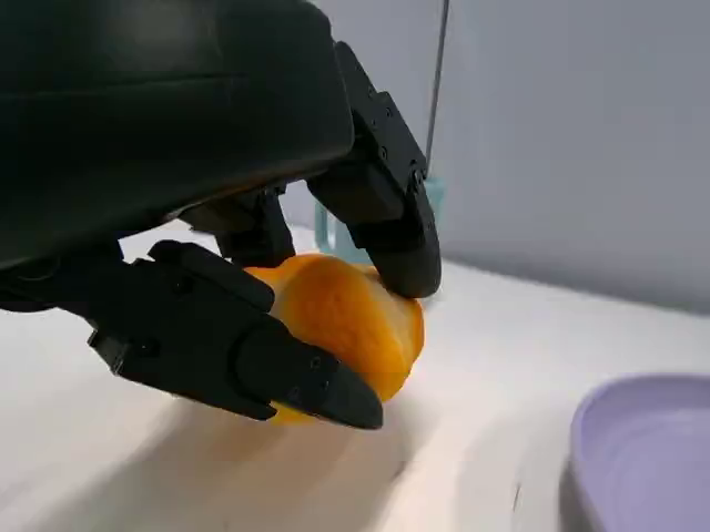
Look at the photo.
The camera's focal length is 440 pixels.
point [656, 175] z distance from camera: 0.361 m
distance to point [616, 446] minus distance to point [112, 513]: 0.033 m
est. distance point [616, 446] to point [656, 175]: 0.274 m
depth to point [77, 467]: 0.167 m
point [536, 274] camera depth: 0.430 m
point [77, 467] → point [483, 444] length: 0.168 m
farther from lens, point [301, 491] or point [483, 444]: point [483, 444]
